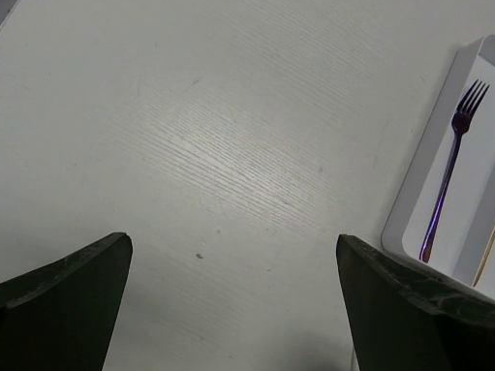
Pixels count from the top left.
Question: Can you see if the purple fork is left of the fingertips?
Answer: no

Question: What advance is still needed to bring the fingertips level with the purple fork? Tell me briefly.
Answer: Roughly 278 mm ahead of the tips.

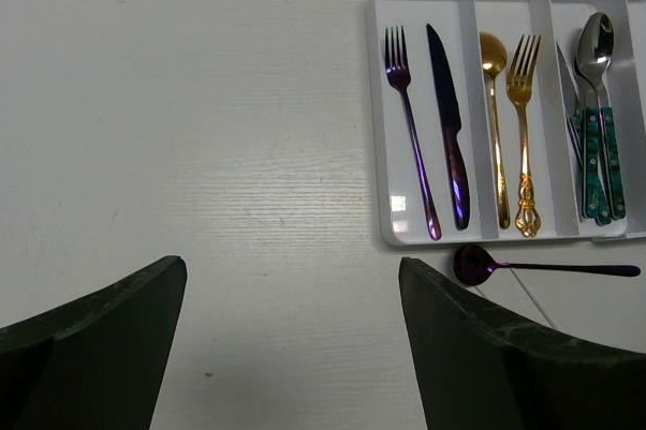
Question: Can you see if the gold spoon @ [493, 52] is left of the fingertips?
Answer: no

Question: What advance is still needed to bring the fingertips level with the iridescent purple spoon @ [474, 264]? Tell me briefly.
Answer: Roughly 139 mm ahead of the tips.

